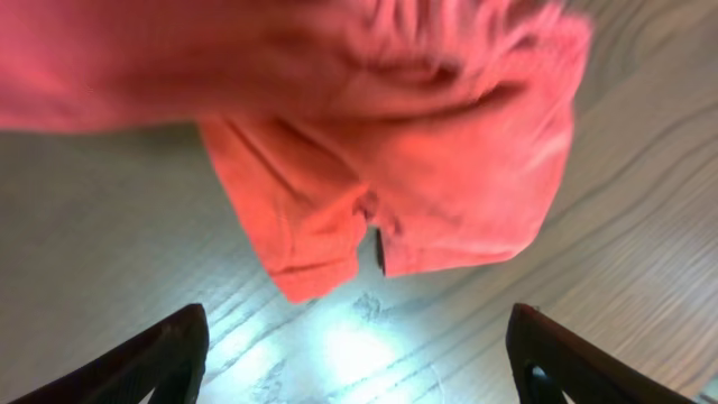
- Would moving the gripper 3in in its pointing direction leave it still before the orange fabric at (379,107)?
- yes
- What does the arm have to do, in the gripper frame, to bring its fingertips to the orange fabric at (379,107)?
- right 0.4in / up 1.5in / forward 4.5in
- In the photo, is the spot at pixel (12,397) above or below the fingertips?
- below
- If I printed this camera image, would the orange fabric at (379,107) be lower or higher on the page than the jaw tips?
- higher
